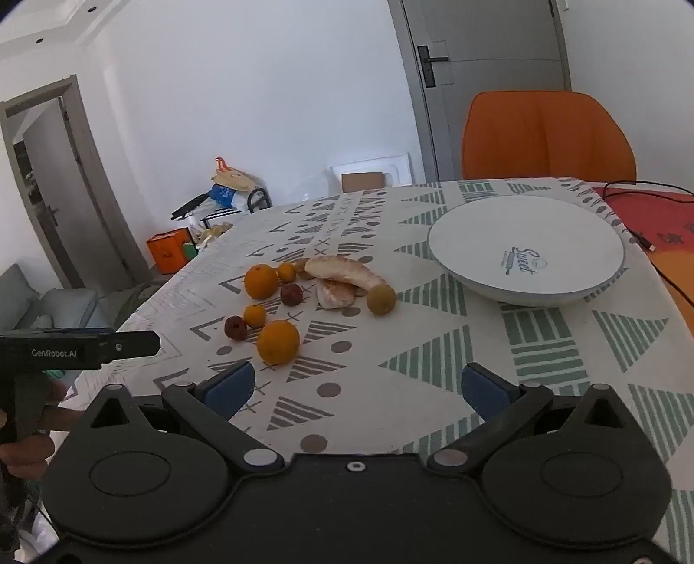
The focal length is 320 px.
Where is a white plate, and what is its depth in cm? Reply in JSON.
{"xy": [516, 249], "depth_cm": 32.3}
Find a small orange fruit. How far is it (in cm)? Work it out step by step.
Position in the image: (278, 339)
Edges: (275, 320), (280, 364)
Apparent span = sqrt((280 - 275)^2 + (364 - 320)^2) = 44 px
Real span: about 3.7 cm
Distance = focal length * real span / apparent span = 320 * 3.7 / 44 = 26.9 cm
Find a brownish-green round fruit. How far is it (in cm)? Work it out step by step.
Position in the image: (381, 298)
Edges: (368, 307), (394, 292)
Apparent span = sqrt((394 - 368)^2 + (307 - 292)^2) = 30 px
Real span: about 2.7 cm
Distance = focal length * real span / apparent span = 320 * 2.7 / 30 = 28.8 cm
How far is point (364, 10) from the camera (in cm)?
121.1
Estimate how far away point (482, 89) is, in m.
1.332
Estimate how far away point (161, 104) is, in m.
1.715
